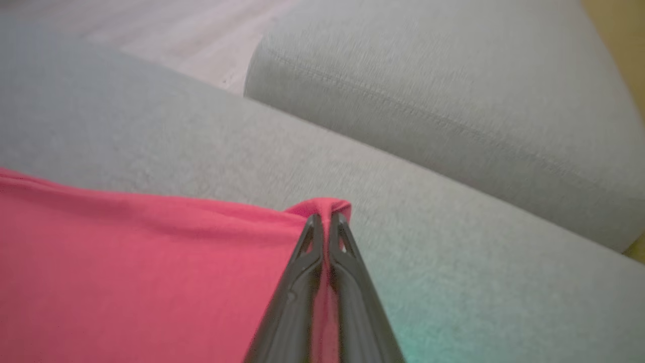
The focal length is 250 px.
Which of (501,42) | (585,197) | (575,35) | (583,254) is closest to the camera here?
(583,254)

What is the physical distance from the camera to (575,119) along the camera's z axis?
251 mm

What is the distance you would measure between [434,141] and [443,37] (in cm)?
13.9

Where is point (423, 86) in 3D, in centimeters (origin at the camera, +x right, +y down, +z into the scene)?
(11.0, -12.7, 27.1)

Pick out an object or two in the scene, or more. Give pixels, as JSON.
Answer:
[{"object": "red cloth", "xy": [126, 273]}]

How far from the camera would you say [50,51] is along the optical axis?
0.675 feet

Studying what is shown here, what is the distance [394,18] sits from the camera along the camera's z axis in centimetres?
31.6

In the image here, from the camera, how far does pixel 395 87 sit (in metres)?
0.274

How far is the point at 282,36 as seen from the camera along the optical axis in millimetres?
321

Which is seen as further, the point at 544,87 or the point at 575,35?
the point at 575,35

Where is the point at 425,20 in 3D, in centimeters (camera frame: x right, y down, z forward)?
(13.3, -23.5, 31.6)

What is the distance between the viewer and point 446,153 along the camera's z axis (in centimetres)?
27.5

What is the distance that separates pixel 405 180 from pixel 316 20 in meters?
0.283

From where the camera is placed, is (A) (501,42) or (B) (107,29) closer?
(A) (501,42)

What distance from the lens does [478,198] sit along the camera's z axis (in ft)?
0.553

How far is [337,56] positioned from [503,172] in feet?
0.746

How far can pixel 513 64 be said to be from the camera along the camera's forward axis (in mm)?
280

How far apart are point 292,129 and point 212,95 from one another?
6.8 cm
